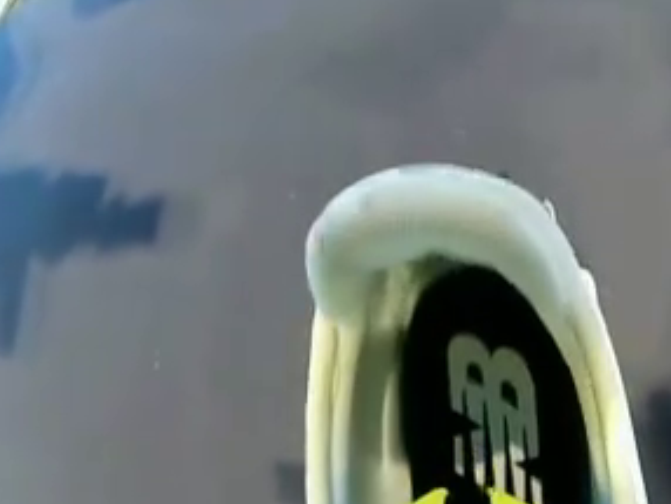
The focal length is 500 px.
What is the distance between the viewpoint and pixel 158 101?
26.1 centimetres

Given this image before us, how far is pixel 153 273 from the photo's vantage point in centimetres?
23.3

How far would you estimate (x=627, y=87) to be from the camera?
0.182 meters

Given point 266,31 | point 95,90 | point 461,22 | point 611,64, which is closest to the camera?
point 611,64

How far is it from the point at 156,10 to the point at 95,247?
0.515 ft

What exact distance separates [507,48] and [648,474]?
7.59 inches

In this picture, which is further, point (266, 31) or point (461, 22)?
point (266, 31)

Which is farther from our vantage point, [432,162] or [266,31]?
[266,31]

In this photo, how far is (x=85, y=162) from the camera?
27.1 cm

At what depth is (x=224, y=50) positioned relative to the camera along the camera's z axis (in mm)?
255

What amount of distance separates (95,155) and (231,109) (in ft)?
0.316

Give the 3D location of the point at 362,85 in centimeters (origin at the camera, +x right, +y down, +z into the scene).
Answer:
(0.9, -7.6, 22.1)

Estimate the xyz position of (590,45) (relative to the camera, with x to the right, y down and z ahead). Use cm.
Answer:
(11.0, -9.9, 19.2)

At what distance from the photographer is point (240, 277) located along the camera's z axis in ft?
0.709

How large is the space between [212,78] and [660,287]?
237mm

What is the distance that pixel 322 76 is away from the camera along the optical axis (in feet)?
0.751

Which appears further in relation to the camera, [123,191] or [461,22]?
[123,191]

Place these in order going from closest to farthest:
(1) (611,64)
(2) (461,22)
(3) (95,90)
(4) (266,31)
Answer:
(1) (611,64) < (2) (461,22) < (4) (266,31) < (3) (95,90)

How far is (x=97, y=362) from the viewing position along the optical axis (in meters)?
0.235

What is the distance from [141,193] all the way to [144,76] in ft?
0.259

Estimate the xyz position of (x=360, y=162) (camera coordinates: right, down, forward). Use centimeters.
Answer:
(1.0, -3.8, 21.1)

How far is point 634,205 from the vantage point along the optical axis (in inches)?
6.70
